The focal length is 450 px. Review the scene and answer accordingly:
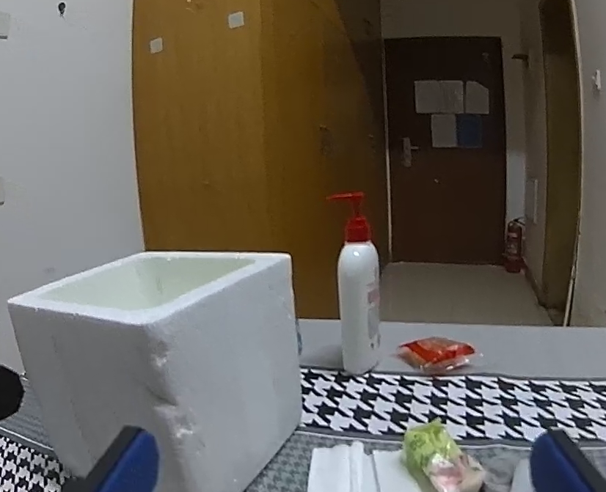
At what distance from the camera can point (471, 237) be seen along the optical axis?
3.81m

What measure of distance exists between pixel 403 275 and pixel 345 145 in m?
1.44

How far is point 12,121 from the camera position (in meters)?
1.16

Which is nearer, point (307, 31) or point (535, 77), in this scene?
point (307, 31)

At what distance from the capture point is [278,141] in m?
1.68

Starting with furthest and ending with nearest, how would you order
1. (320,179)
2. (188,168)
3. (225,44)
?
(320,179), (188,168), (225,44)

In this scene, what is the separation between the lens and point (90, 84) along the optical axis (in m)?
1.47

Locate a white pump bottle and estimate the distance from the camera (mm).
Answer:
(359,295), 471 mm

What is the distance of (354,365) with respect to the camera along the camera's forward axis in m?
0.49

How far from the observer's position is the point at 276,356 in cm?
35.4

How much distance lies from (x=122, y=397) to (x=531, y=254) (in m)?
3.39

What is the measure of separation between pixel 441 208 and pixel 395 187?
45.3 cm

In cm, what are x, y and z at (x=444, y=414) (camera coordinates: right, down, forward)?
(13.4, 15.9, 39.0)

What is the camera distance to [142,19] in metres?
1.63

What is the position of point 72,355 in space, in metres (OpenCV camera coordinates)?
(-0.156, 0.068, 0.268)

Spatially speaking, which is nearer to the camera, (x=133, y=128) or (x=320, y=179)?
(x=133, y=128)

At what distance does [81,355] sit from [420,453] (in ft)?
0.80

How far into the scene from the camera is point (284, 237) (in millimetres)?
1742

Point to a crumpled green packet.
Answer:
[435, 460]

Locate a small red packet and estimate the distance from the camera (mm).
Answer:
(435, 353), 475 mm
